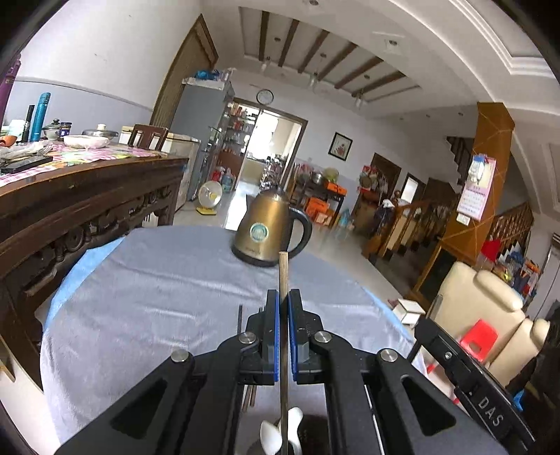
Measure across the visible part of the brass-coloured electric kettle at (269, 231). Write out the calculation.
Physical span ≈ 21.3 cm
Edge pixels: (241, 259), (294, 208)
Span in the image = √((294 − 241)² + (259 − 208)²) = 74 px
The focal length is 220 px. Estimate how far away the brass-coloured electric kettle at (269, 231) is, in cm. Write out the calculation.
Depth = focal length × physical span ÷ span in the image = 220 × 21.3 ÷ 74 = 63.3 cm
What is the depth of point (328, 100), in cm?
405.5
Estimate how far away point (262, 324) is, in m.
0.089
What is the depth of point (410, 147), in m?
4.581
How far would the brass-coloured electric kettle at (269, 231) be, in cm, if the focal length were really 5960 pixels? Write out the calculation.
Depth = focal length × physical span ÷ span in the image = 5960 × 21.3 ÷ 74 = 1715.5 cm
